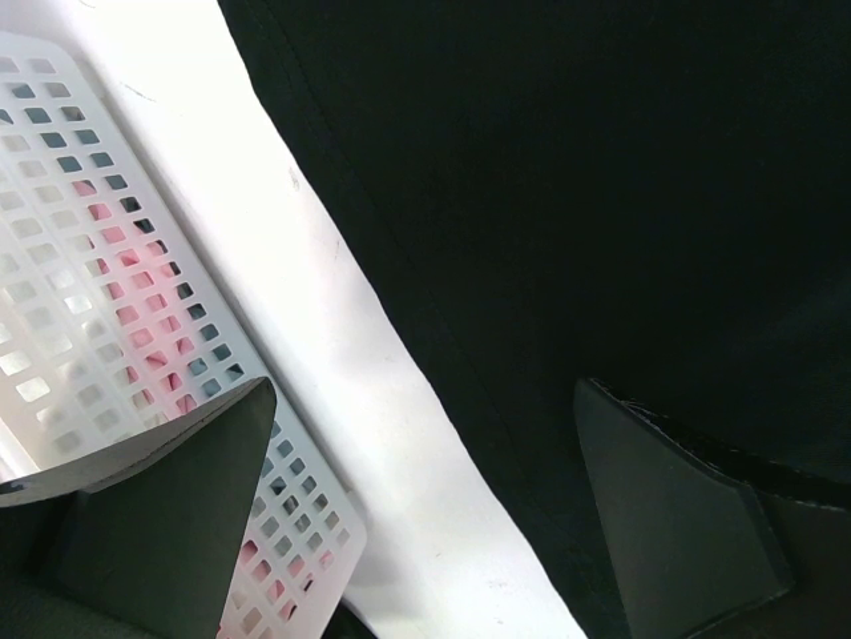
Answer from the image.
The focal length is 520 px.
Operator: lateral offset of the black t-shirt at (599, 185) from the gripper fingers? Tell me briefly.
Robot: Just about 0.041 m to the right.
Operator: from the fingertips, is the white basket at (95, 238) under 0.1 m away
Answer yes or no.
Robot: No.
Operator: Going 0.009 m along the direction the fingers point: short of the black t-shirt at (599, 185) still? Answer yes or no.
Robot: Yes.
